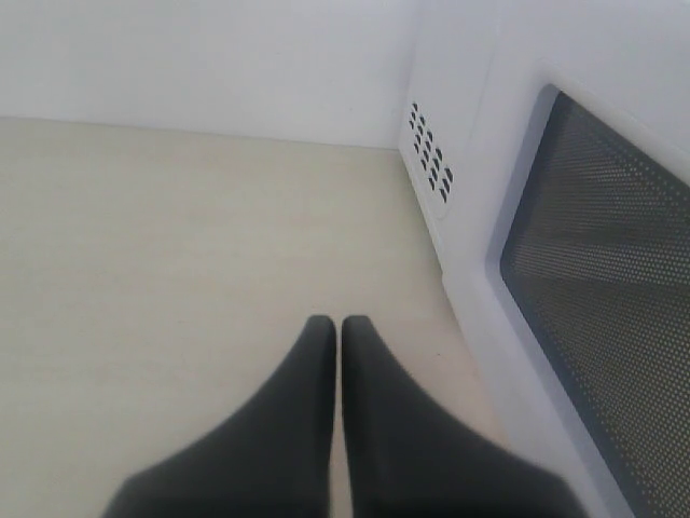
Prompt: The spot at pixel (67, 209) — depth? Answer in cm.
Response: 49.8 centimetres

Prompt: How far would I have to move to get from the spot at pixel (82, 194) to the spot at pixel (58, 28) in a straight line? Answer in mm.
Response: 200 millimetres

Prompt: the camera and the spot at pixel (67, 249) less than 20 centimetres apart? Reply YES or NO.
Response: NO

